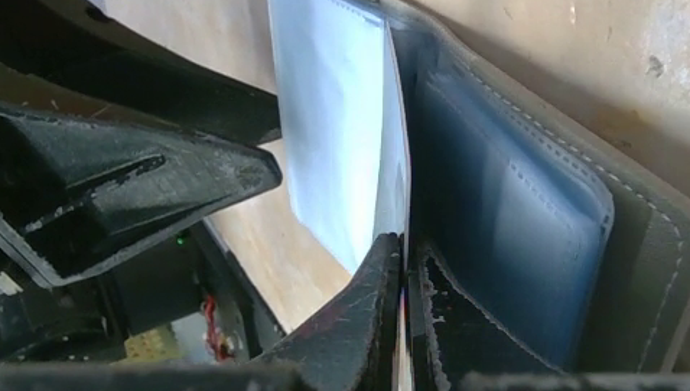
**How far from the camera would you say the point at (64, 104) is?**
0.19 m

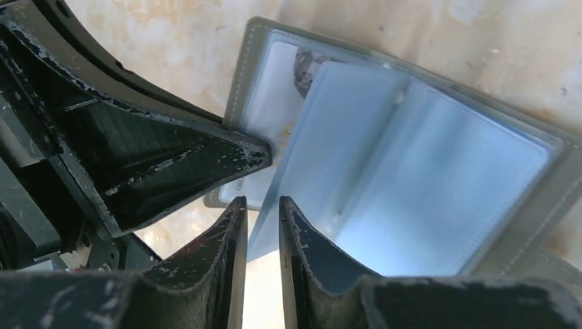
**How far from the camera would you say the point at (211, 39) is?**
0.23 m

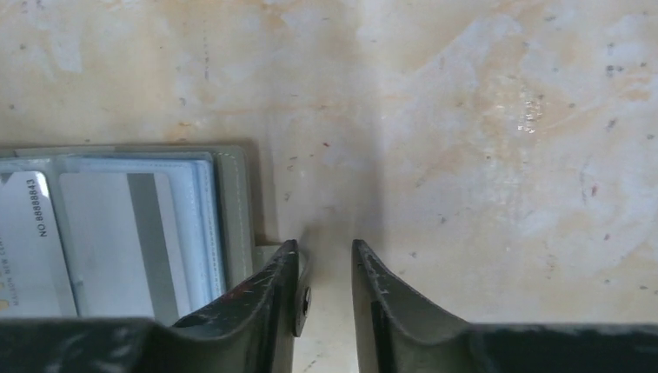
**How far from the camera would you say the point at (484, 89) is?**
0.13 m

